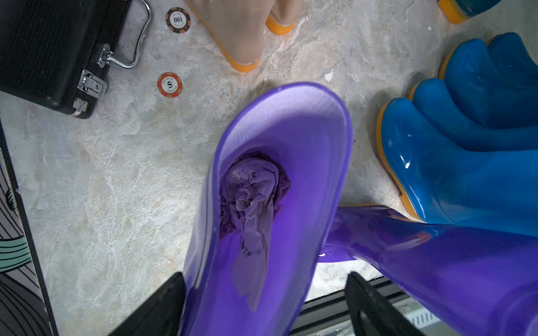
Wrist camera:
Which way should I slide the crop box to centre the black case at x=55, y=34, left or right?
Left.
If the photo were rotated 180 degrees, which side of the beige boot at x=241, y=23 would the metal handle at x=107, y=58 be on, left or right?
Right.
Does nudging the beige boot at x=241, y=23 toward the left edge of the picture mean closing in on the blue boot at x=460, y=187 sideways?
No.
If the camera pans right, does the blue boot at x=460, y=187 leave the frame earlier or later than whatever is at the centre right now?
Later.
